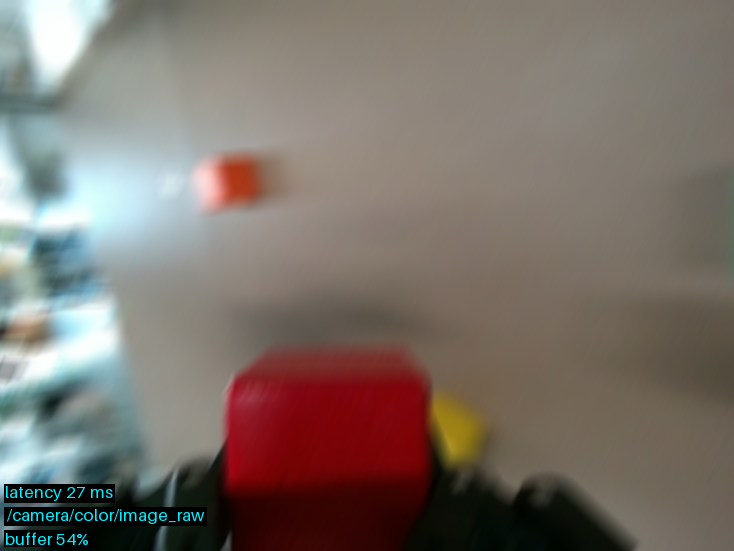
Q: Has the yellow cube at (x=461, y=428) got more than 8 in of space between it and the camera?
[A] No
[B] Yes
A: [B]
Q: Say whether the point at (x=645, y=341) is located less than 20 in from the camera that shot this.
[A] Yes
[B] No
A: [A]
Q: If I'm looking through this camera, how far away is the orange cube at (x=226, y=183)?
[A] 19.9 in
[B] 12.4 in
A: [A]
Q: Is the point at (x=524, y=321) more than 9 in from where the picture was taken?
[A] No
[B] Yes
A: [B]
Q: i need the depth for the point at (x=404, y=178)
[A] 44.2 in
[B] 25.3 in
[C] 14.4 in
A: [C]
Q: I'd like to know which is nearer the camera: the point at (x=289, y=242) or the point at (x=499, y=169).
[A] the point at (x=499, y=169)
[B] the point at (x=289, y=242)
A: [A]
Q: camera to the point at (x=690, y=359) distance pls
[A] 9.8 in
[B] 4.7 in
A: [A]
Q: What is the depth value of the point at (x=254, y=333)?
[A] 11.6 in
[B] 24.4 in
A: [B]
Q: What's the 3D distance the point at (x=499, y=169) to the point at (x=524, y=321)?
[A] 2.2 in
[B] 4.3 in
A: [B]
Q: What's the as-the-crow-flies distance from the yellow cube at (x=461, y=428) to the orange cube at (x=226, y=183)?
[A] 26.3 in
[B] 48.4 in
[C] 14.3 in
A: [C]
